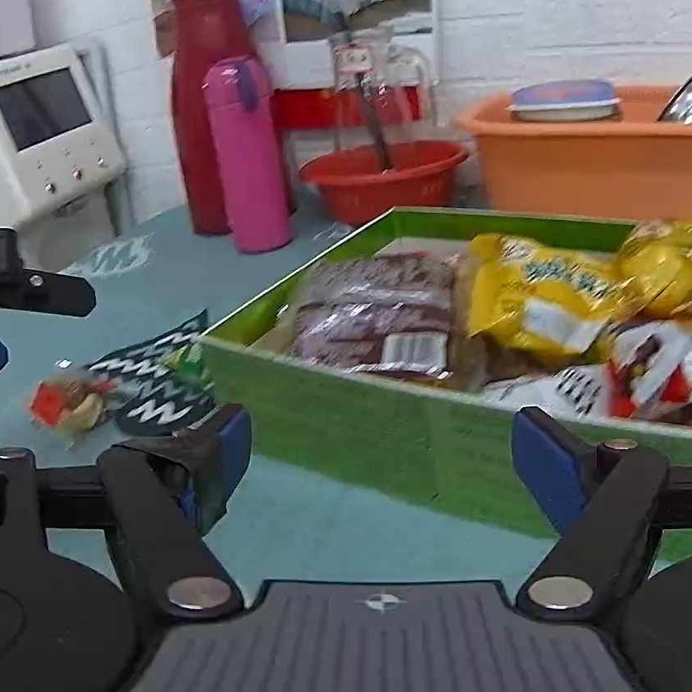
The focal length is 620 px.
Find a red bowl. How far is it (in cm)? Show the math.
Location: (381, 182)
Edge pixels: (319, 194), (464, 161)
Apparent span = √((464 − 319)² + (194 − 161)²) = 149 px
Real span ≈ 15.4 cm
Distance = focal length × real span / apparent span = 620 × 15.4 / 149 = 64.1 cm
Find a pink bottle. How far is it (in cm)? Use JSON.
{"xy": [248, 153], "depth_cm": 58.8}
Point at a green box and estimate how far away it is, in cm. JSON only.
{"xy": [405, 421], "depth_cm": 24.6}
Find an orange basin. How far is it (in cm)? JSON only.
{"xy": [637, 158], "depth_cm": 43.6}
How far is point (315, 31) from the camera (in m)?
0.708
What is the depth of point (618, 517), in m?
0.070
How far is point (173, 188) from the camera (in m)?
0.877
